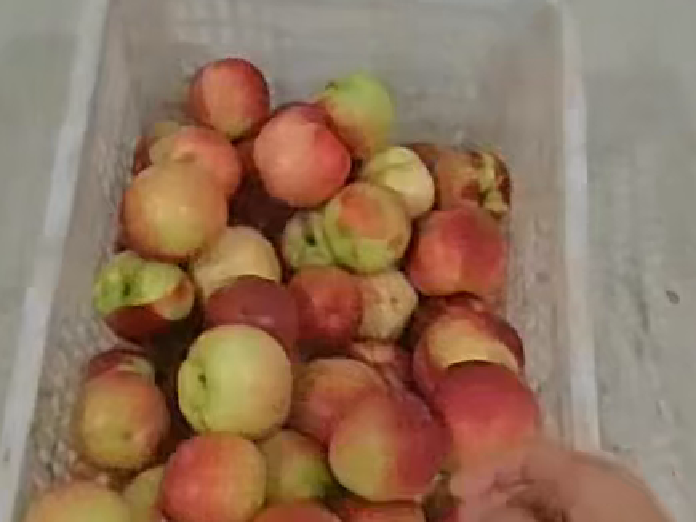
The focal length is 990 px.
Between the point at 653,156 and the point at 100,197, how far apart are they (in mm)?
515

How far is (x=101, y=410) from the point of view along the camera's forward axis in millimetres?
591

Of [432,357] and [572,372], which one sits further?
[432,357]

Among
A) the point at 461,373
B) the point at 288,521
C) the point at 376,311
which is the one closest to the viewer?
the point at 288,521

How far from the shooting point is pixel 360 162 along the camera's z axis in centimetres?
75.9

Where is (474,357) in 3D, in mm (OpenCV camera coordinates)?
(84, 64, 659)

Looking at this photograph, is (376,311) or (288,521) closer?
(288,521)

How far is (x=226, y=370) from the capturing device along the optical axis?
0.59 metres

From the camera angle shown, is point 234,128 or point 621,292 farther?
point 621,292

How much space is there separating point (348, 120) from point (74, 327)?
0.26 m

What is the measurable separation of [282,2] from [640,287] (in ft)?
1.31

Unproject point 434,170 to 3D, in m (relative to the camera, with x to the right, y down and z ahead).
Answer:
(0.068, -0.072, 0.786)

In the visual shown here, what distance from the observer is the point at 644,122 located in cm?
92.8

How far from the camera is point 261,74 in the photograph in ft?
2.56

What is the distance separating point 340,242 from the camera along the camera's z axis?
0.72 m

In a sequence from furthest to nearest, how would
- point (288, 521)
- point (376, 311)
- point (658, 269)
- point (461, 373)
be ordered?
point (658, 269)
point (376, 311)
point (461, 373)
point (288, 521)

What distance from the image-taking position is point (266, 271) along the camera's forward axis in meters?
0.70

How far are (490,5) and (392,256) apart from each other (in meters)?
0.20

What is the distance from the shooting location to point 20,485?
1.772 feet

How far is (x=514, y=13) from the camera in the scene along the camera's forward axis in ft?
2.39

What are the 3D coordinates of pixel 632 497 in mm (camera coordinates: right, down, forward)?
(107, 89, 376)

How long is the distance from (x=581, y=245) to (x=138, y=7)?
1.112 ft

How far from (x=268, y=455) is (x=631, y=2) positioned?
0.65 m
